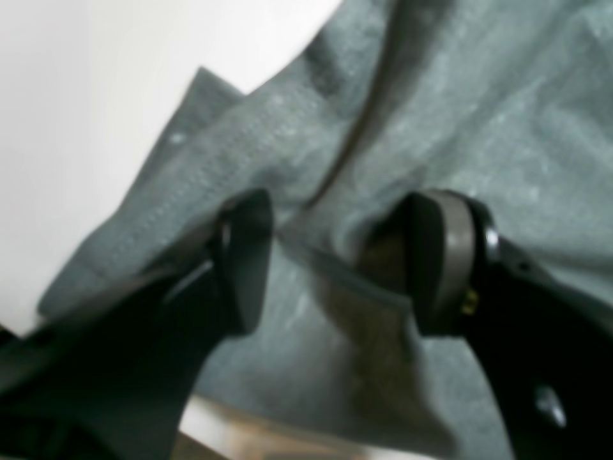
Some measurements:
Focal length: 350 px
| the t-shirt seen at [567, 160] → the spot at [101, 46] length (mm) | 163 |
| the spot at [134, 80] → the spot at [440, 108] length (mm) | 101 |
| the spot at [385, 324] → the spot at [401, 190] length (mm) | 44 |
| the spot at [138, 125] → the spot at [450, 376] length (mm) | 131 |
